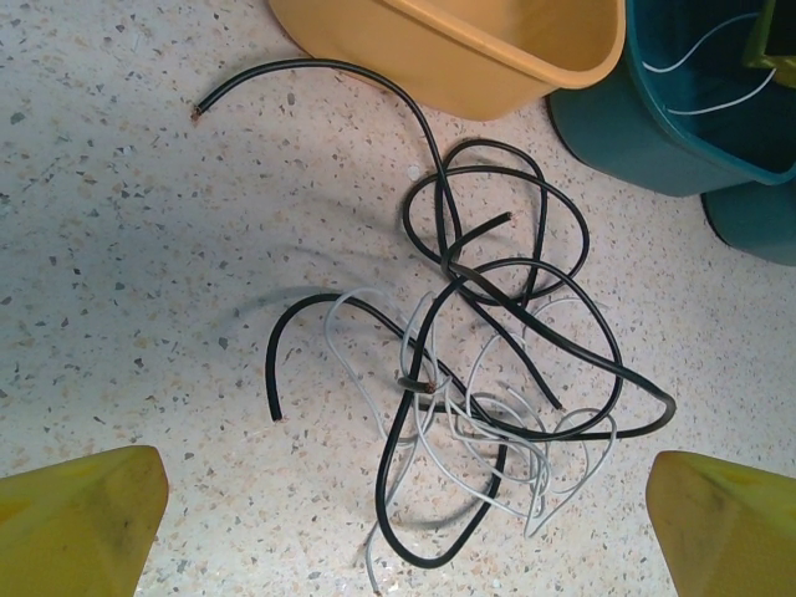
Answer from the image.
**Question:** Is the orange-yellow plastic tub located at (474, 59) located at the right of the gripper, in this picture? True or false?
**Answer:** True

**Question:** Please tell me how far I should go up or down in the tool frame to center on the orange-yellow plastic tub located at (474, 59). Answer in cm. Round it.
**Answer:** 7 centimeters up

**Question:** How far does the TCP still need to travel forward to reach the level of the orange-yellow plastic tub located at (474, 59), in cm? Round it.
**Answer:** 14 centimeters

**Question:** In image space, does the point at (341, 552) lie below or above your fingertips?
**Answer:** Below

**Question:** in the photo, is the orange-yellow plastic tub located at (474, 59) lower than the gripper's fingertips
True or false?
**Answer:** False

